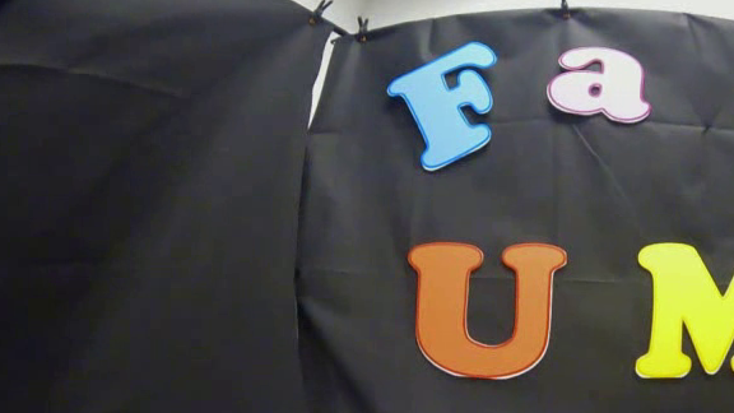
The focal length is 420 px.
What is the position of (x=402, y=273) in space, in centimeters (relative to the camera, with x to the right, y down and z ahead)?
(7.3, 16.0, 85.2)

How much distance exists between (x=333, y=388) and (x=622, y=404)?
63.0 centimetres

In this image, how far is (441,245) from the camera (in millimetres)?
832

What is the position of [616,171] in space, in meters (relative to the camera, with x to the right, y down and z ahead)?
(0.484, -0.101, 0.706)

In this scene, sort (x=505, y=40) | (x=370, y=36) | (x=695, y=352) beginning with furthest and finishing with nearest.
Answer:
(x=370, y=36) > (x=505, y=40) > (x=695, y=352)

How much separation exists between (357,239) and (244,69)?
528 mm

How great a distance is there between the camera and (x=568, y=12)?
84.8cm

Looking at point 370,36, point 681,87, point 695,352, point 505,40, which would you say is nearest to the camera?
point 695,352

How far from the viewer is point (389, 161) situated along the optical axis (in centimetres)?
94.6

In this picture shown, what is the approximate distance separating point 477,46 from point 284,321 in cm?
84.2

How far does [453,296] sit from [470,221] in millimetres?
180

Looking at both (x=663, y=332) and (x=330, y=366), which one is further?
(x=330, y=366)

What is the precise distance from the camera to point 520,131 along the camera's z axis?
826mm

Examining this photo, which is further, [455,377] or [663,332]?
[455,377]

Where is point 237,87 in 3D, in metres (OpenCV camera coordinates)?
(-0.311, -0.309, 0.858)

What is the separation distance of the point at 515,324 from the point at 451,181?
0.37m

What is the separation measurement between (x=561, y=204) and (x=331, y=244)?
0.50 m

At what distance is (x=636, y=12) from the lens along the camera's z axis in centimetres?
76.0

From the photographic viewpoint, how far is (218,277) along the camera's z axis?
76.9 cm

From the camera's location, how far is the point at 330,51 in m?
1.10

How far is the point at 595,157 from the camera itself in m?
0.73

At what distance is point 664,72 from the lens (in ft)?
2.30
